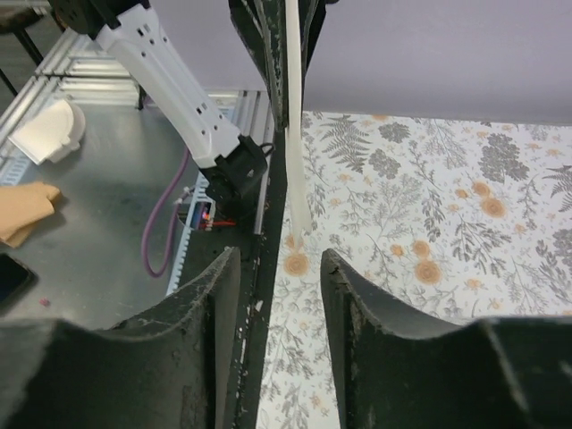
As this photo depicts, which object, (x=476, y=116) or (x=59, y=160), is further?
(x=476, y=116)

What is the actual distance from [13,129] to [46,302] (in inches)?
17.02

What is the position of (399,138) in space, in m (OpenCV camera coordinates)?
(0.226, -0.152, 0.690)

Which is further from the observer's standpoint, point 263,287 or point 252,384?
point 263,287

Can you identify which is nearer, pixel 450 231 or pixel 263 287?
pixel 263 287

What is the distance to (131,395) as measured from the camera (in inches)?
1.91

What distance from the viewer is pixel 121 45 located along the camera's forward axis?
381mm

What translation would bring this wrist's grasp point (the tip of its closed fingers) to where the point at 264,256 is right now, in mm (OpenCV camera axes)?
(-29, 47, 414)

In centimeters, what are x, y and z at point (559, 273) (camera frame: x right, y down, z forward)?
(42.2, 8.8, 53.0)

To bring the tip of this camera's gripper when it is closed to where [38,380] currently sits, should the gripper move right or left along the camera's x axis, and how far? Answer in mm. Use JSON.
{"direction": "left", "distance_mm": 20}

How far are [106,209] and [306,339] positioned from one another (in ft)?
1.33

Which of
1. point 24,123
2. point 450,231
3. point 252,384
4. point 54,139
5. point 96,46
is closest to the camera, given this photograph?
point 252,384

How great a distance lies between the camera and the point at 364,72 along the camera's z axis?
2.339 ft

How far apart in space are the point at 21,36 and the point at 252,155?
4.562 ft

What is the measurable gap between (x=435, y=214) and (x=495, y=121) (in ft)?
0.93

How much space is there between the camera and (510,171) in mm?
640

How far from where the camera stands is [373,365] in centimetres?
6.2

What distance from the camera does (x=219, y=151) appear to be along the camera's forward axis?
0.47m

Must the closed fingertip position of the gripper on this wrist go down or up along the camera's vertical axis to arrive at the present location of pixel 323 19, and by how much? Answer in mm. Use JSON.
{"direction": "up", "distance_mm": 124}

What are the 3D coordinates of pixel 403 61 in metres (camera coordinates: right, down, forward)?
(0.234, -0.304, 0.684)

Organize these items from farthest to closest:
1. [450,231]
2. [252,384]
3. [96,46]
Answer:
[96,46]
[450,231]
[252,384]

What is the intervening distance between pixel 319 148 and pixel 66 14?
1.440 ft

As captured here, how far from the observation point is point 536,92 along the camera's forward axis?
716 millimetres

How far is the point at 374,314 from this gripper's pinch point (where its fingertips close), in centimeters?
7.4

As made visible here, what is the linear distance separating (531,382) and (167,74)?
0.46 meters

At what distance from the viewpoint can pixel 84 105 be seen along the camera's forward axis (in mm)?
762

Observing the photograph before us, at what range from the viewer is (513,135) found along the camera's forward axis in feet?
2.26
